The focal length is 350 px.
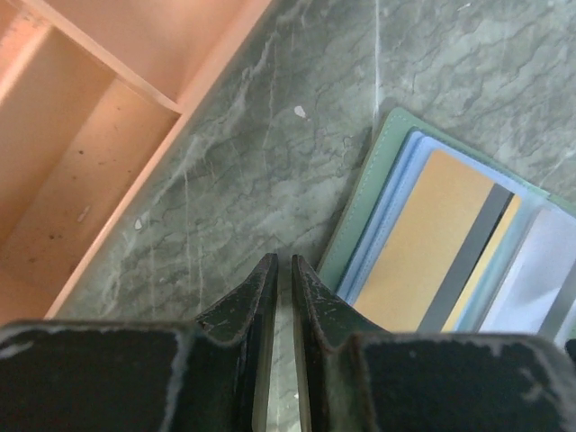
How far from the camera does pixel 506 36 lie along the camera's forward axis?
159 mm

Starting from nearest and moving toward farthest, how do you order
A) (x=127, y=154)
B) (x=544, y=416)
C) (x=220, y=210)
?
1. (x=544, y=416)
2. (x=127, y=154)
3. (x=220, y=210)

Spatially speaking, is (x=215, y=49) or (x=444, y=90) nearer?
(x=215, y=49)

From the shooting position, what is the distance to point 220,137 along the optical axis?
0.459 ft

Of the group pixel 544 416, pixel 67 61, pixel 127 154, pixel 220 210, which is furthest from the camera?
pixel 220 210

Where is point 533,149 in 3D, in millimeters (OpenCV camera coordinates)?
(122, -34, 172)

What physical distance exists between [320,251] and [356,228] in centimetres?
2.0

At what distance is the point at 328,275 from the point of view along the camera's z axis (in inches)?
6.33

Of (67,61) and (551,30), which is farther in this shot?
(551,30)

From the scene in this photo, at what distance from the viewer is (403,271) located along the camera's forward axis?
0.524 feet

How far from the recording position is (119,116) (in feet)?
0.391

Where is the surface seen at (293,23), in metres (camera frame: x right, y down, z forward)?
(0.003, -0.077, 0.138)

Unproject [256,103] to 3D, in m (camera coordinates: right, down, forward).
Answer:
(-0.012, -0.046, 0.140)

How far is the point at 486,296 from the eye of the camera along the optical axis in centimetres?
17.2

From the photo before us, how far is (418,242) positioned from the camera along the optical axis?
0.159 m

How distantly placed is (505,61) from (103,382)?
19.5cm

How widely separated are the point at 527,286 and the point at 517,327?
0.022 m

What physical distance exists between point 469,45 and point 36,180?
179 millimetres

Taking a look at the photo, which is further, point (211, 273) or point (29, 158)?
point (211, 273)

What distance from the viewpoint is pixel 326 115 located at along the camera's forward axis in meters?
0.147

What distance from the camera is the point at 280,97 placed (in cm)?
14.2

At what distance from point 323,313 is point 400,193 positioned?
3.51 inches

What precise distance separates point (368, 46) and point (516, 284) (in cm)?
13.5
